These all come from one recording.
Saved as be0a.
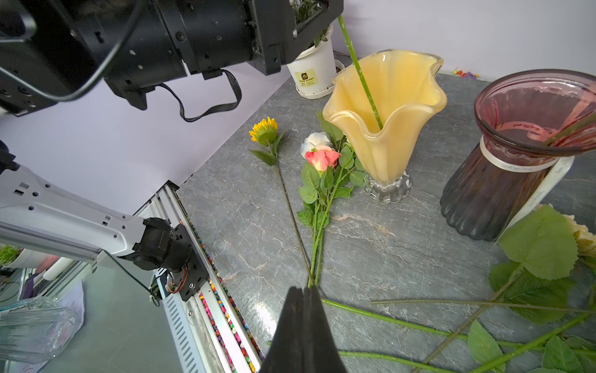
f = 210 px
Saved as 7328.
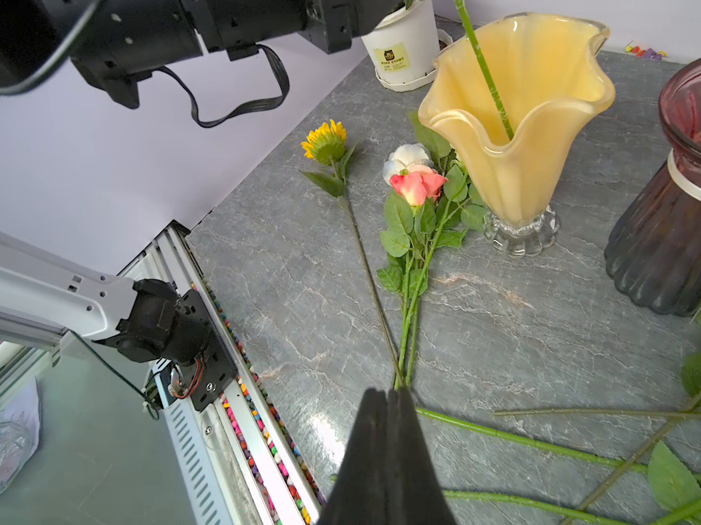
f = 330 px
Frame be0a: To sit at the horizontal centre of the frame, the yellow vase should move left.
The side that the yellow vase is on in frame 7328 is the right.
